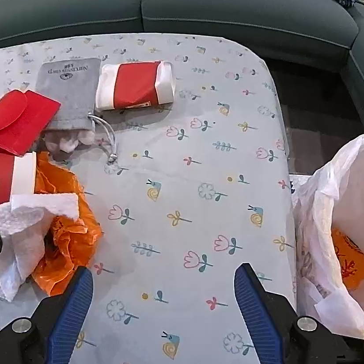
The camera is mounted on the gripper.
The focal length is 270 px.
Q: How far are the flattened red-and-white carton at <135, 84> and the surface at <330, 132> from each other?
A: ~0.874 m
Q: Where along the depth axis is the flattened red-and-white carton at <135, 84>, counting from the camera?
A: The flattened red-and-white carton at <135, 84> sits about 0.290 m away.
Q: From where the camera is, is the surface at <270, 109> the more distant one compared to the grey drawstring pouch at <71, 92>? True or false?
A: True.
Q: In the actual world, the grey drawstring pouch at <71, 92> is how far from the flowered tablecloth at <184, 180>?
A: Just about 0.155 m.
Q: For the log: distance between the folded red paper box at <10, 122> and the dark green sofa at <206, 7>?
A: I'd say 0.703 m.
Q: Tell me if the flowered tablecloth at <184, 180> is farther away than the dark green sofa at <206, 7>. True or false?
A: False.
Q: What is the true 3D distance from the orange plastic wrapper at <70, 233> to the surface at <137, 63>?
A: That's roughly 0.219 m.
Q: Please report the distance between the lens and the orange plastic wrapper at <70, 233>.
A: The depth is 0.194 m.
